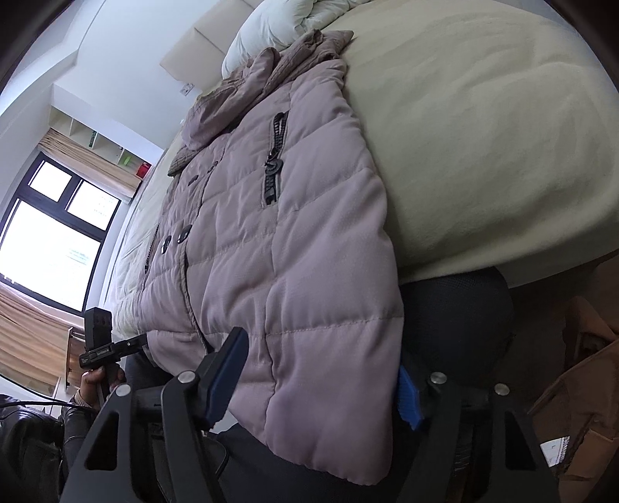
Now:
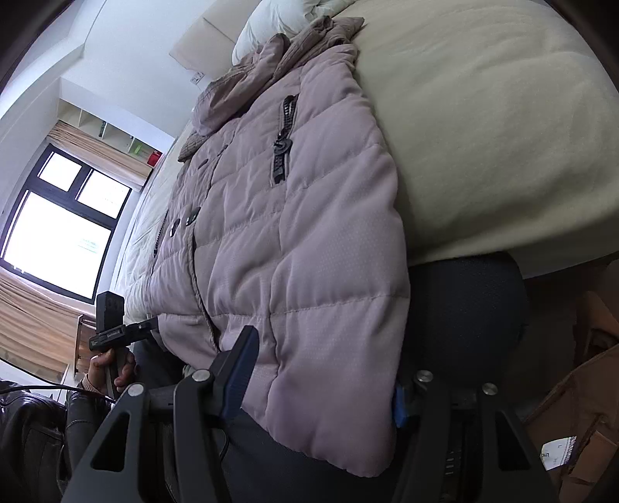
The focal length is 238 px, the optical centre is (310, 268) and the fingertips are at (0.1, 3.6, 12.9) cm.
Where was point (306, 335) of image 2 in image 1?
[302, 355]
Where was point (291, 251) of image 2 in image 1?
[284, 274]
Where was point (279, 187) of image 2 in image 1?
[271, 208]
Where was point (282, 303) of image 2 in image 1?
[277, 324]
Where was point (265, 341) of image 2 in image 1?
[261, 361]
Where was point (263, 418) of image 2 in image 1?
[262, 433]
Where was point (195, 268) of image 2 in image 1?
[187, 286]
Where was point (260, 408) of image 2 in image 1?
[259, 424]
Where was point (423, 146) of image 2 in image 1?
[412, 168]
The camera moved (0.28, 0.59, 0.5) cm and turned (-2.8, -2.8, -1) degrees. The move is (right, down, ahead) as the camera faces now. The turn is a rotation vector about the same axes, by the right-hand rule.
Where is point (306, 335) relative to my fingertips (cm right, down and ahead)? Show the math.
Same point in image 1: (302, 355)
Lens distortion: small
Without the rotation = (302, 355) rotated by (2.8, 2.8, 1) degrees = (312, 342)
Disparity in y = 342 - 335 = 7 px, too small to triangulate
Depth ≈ 11.1 cm
Right of the camera = (x - centre x) · depth / focal length = (306 - 310) · 11.1 / 238 = -0.2 cm
Down from the camera = (y - centre y) · depth / focal length = (335 - 268) · 11.1 / 238 = 3.1 cm
Offset = (right, down, depth) - fingertips = (-0.2, 3.1, 11.1) - (0.1, 3.6, 12.9) = (-0.3, -0.5, -1.8) cm
Is that point where the fingertips would close? yes
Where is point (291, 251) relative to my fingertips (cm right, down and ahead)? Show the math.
Same point in image 1: (284, 274)
Lens distortion: small
Without the rotation = (284, 274) rotated by (2.8, 2.8, 1) degrees = (296, 262)
Disparity in y = 262 - 251 = 11 px
Pixels from centre = 262 - 268 = -6 px
Depth = (focal length · move down - pixels from centre · move ahead) / disparity = (238 · 0.59 - (-6) · 0.5) / 11 = (140.42 - (-3)) / 11 = 143.42 / 11 = 13.0 cm
Right of the camera = (x - centre x) · depth / focal length = (291 - 310) · 13.0 / 238 = -1.0 cm
Down from the camera = (y - centre y) · depth / focal length = (251 - 268) · 13.0 / 238 = -0.9 cm
Offset = (right, down, depth) - fingertips = (-1.0, -0.9, 13.0) - (0.1, 3.6, 12.9) = (-1.1, -4.5, 0.1) cm
Is that point where the fingertips would close? no
